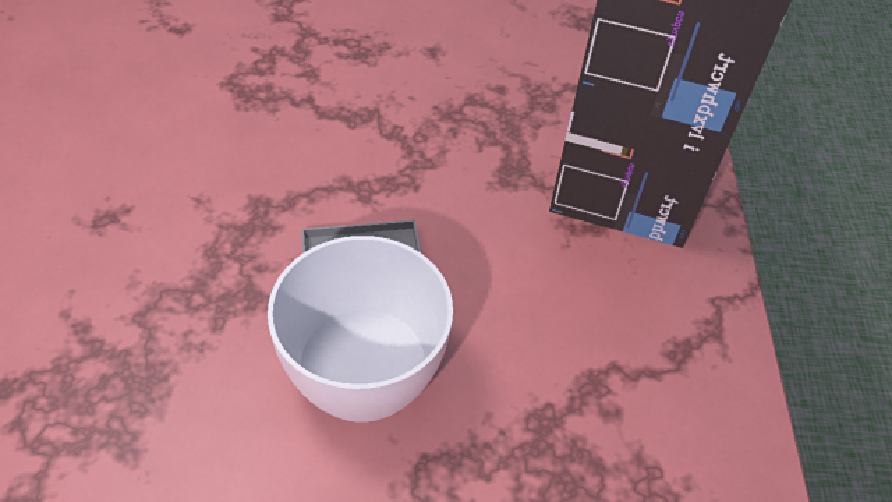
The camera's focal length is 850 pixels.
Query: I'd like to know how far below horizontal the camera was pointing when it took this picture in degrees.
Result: 52°.
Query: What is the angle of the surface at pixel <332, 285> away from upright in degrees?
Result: 13°.
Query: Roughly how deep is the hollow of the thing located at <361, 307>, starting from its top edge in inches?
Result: 2.4 inches.
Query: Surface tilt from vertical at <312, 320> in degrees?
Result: 20°.
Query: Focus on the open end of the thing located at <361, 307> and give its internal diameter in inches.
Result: 4.0 inches.
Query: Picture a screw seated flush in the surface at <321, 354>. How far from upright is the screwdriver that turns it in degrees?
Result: 0°.
